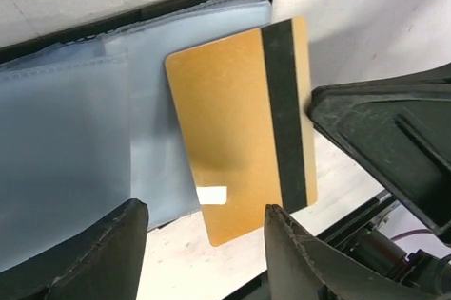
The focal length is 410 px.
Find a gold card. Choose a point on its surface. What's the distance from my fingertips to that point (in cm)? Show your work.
Where the fingertips would meet: at (203, 210), depth ≈ 14.9 cm
Gold card: at (241, 86), depth ≈ 14.9 cm
Ahead = object depth - fingertip depth = 14.9 - 14.9 = 0.0 cm
Right of the fingertips ≈ 1.4 cm
Down from the fingertips ≈ -4.5 cm
Total distance = √(ahead² + right² + down²) = √(0.0² + 1.4² + (-4.5)²) = 4.7 cm
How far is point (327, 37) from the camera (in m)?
0.21
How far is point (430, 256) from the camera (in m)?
0.47
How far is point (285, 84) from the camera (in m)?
0.16
